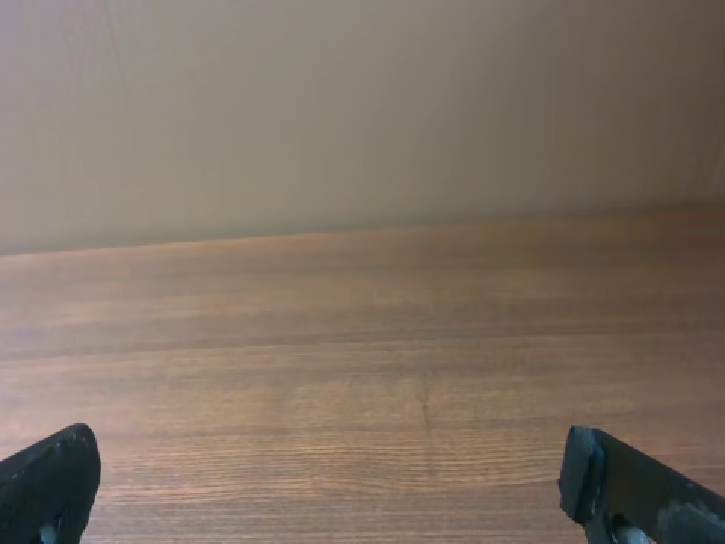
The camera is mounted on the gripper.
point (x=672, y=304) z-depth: 44.6 cm
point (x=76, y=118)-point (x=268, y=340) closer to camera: point (x=268, y=340)
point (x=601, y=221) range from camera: 61.2 cm
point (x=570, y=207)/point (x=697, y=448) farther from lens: point (x=570, y=207)
